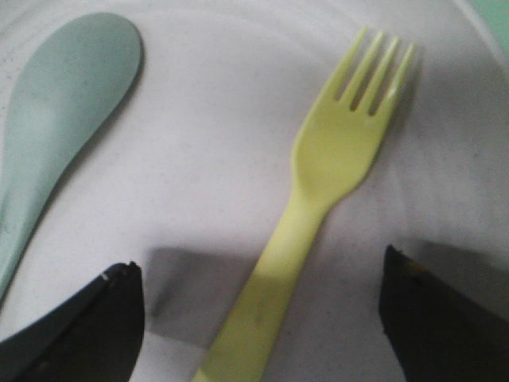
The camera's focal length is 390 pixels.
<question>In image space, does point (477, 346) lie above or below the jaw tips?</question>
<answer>below</answer>
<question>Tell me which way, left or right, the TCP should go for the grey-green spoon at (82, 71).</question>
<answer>left</answer>
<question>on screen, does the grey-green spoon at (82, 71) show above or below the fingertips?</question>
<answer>above</answer>
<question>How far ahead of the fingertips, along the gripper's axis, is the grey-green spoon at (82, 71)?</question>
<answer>4.7 centimeters</answer>
